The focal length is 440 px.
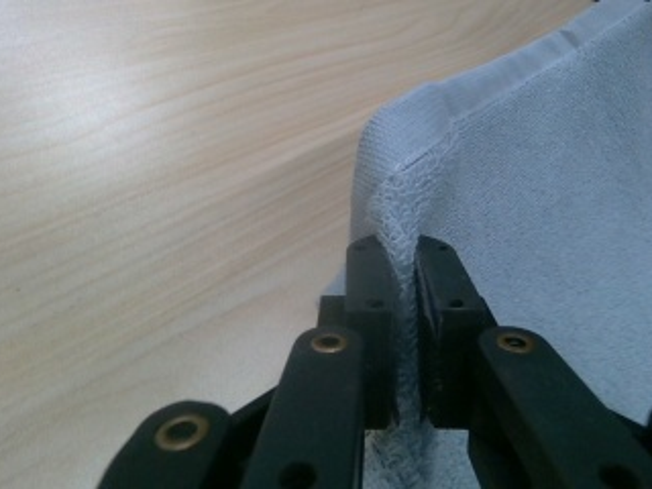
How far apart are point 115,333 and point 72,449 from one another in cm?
3.4

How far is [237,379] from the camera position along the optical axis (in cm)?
13.9

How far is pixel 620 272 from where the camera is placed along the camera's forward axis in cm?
19.9

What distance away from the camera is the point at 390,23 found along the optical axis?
31.7 cm

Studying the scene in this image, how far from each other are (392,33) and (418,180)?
0.23 metres

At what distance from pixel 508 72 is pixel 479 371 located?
0.17 meters

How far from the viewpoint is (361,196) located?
12.5 cm

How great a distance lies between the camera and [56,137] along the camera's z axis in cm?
18.5

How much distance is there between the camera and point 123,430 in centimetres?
12.5

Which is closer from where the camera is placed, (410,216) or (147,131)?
(410,216)

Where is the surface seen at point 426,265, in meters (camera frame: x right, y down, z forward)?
(0.021, 0.005, 0.093)

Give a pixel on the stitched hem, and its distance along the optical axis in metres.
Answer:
[402,219], 0.113 metres

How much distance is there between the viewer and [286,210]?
0.611 feet

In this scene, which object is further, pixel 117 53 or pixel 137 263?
pixel 117 53

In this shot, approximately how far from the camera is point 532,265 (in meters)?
0.18

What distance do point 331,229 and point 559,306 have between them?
0.10m

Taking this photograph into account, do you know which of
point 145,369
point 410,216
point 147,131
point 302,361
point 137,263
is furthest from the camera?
point 147,131

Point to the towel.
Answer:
[573, 204]

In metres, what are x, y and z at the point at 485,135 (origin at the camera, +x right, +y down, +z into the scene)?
(0.067, -0.045, 0.179)
